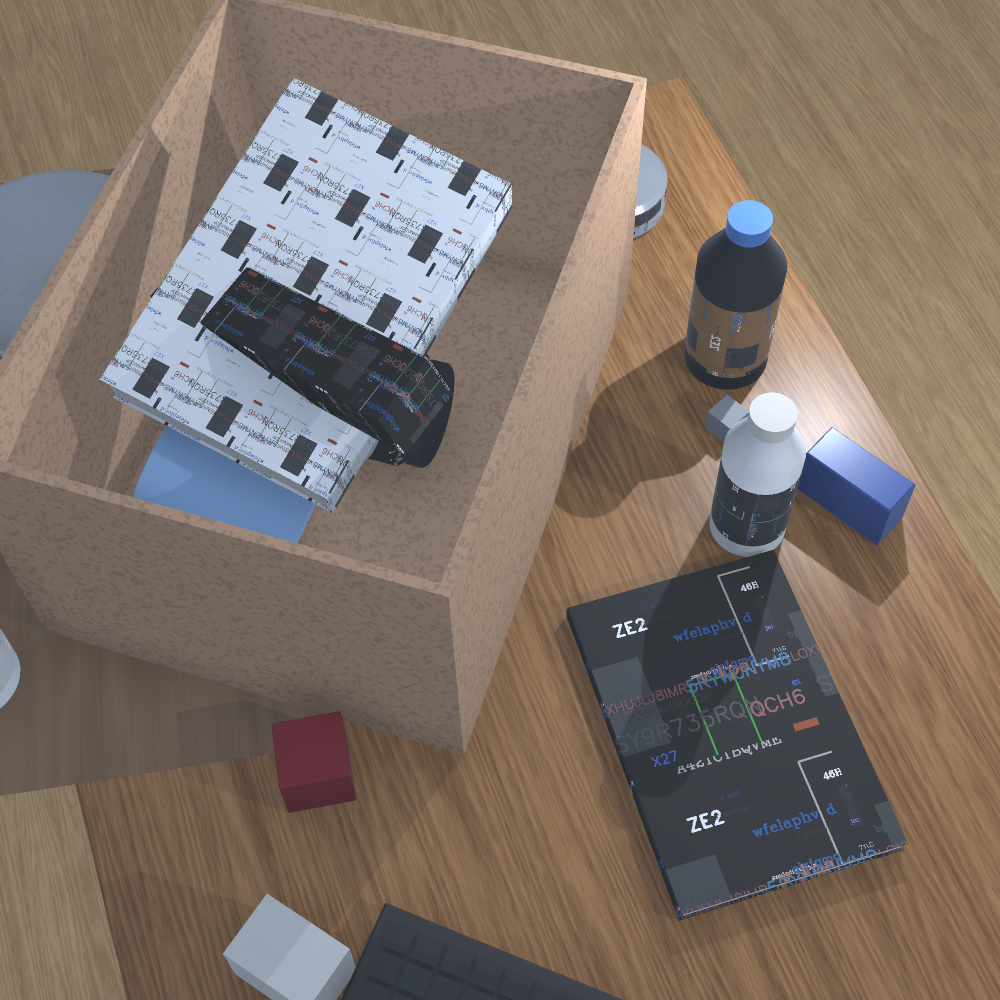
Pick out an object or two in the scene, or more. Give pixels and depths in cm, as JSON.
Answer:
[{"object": "book", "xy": [732, 734], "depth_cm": 101.3}, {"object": "block", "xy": [289, 955], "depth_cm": 91.1}]

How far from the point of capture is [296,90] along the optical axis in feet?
3.289

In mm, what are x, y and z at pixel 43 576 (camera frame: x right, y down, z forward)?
(-287, 48, 991)

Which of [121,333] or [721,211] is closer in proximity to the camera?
[121,333]

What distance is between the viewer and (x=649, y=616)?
3.469 ft

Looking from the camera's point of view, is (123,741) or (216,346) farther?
(123,741)

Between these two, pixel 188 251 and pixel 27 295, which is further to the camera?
pixel 27 295

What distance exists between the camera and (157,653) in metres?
1.042

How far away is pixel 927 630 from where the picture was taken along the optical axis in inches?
41.84

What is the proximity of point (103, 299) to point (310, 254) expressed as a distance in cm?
14.5

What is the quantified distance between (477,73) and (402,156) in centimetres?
11.3

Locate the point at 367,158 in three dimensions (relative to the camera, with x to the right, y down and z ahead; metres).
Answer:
(-0.083, -0.214, 0.989)

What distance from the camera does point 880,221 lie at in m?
2.032

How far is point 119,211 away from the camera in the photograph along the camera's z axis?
1.002 m

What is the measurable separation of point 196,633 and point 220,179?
0.352 metres

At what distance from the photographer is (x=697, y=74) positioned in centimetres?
217.4

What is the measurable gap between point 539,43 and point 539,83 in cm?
121.3

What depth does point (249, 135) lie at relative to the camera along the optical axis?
1.175m
